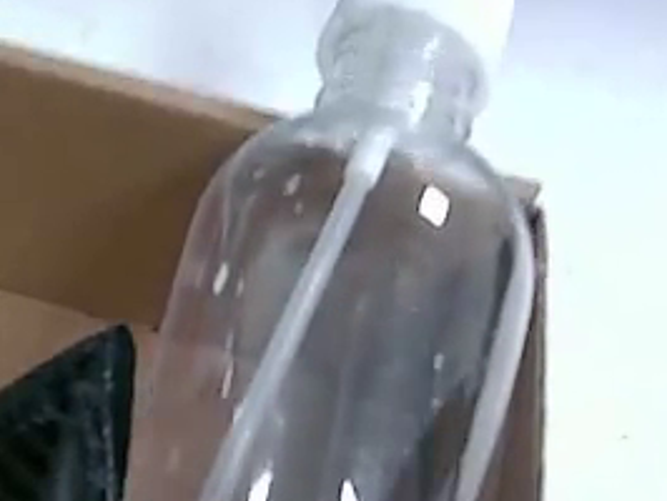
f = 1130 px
Prompt: Verify: pixel (640,241) has smaller depth from the camera than pixel (129,171).
Response: no

Prompt: How far is pixel (6,171) from where the picture was taken? No need to be exact. Answer in a sentence.
Response: The depth of pixel (6,171) is 7 in.

Prompt: Straight-line distance, pixel (43,76) to pixel (640,241)? No need to be exact. Answer in a sentence.
Response: The segment joining pixel (43,76) and pixel (640,241) has a length of 6 in.

Prompt: Estimate, in the real 3D scene, the distance from pixel (6,171) to pixel (38,264). No need to be exact. Answer in a sentence.
Response: Between pixel (6,171) and pixel (38,264), the distance is 1 in.

Prompt: i need the depth for pixel (144,209)
No need to be exact. Answer in a sentence.
Response: From the look of it, pixel (144,209) is 7 in from the camera.

Prompt: What is the distance between the camera and pixel (124,209)? No need to be exact. Answer in a sentence.
Response: Looking through the camera, pixel (124,209) is about 7 in away.

